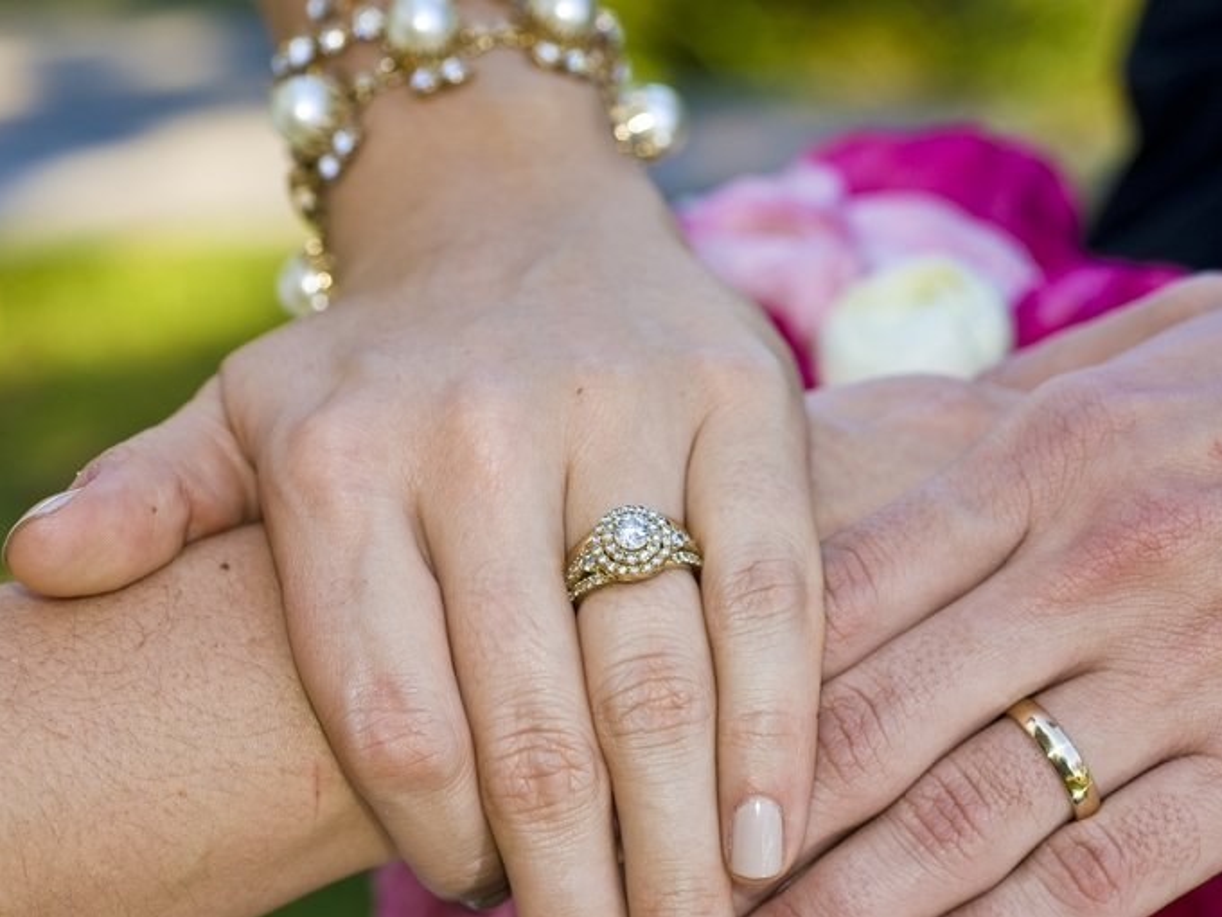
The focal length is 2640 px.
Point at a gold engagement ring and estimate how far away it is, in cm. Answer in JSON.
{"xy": [629, 551], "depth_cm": 44.5}
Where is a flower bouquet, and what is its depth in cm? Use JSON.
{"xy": [858, 317], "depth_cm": 53.3}
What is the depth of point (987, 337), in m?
0.535
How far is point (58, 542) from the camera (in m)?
0.451
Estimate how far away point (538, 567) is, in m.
0.445
